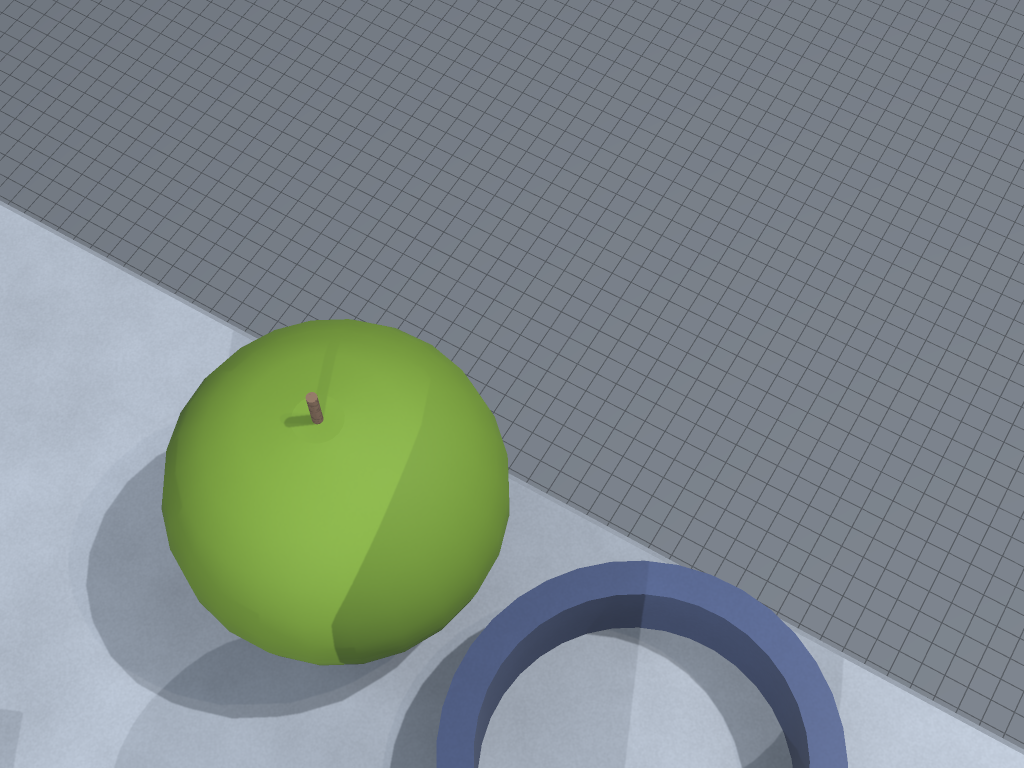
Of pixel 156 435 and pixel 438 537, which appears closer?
pixel 438 537

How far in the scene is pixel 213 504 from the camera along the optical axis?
0.337 metres

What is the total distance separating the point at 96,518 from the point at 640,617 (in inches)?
5.69

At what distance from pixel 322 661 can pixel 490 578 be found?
60mm

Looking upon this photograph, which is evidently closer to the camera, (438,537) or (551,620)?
(438,537)

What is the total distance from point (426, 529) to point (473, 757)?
0.185ft

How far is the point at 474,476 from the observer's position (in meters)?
0.347

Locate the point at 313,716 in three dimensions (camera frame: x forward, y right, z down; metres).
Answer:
(0.383, -0.049, 0.082)

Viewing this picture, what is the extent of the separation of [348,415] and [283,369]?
2.0 cm

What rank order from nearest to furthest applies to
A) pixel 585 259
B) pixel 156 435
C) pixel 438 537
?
pixel 438 537 < pixel 156 435 < pixel 585 259

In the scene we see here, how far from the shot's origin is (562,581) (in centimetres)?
37.2

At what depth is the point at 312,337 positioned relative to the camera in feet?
1.158

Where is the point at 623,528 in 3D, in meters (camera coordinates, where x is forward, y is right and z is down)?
(1.074, 0.077, 0.100)

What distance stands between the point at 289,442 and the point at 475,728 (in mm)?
80

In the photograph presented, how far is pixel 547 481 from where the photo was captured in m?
1.092

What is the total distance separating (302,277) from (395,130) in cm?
15.1

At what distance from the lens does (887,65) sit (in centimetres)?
125.9

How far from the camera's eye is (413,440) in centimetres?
33.8

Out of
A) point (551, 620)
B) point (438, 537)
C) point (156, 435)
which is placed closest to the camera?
point (438, 537)

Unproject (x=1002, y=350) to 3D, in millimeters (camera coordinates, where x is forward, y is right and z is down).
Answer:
(1134, 357, -24)

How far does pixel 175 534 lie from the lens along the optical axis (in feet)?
1.144

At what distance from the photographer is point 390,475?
0.334 m
